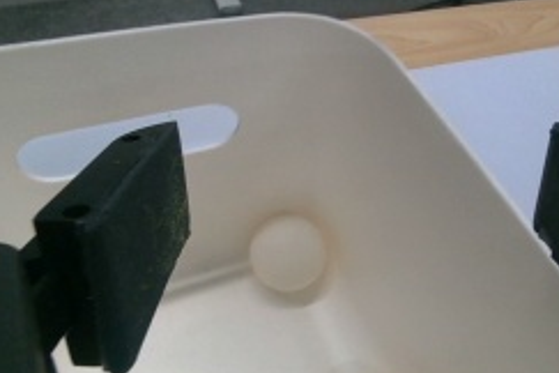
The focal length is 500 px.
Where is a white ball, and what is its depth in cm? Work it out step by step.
Location: (288, 252)
Edge pixels: (249, 253), (325, 253)
Apparent size = 325 - 249 = 76 px
Actual size ≈ 4.1 cm
Depth = focal length × actual size / apparent size = 500 × 4.1 / 76 = 27.0 cm
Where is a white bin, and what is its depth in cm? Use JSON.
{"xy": [440, 316], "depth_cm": 18.8}
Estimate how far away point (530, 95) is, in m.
0.415
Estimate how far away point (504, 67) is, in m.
0.433
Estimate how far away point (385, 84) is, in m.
0.178
